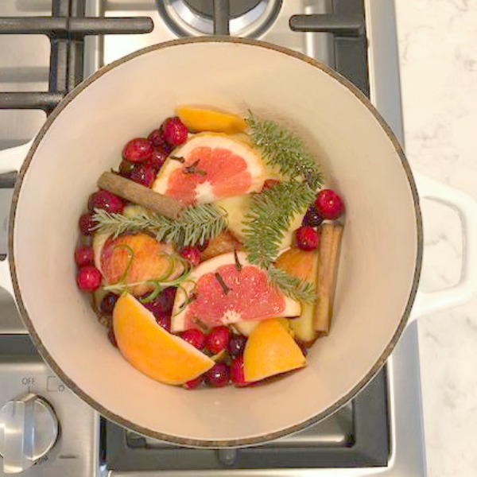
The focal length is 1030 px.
Planning a pinch grasp on the cinnamon stick near 327,275: how wide is it? Tell me briefly.
roughly 1.2 centimetres
How long is it, the cinnamon stick near 327,275? Answer in a sentence.
It's 7.5 centimetres long.
The red cranberry near 106,202 is how far from the camera? Tell me briefly.
70.2 centimetres from the camera.
How long is it, the red cranberry near 106,202? Tell me briefly.
Roughly 2.4 centimetres at its longest.
Checking: how far is the grapefruit slice near 228,295 from my camera right now? Answer in a sentence.
Its depth is about 68.6 centimetres.
How far does the orange wedge near 155,345 extend at its longest? Answer in a sentence.
It comes to about 6.8 centimetres.
Guess how far the orange wedge near 155,345 is from the lens. Answer in a sentence.
The camera is 65.9 centimetres from the orange wedge near 155,345.
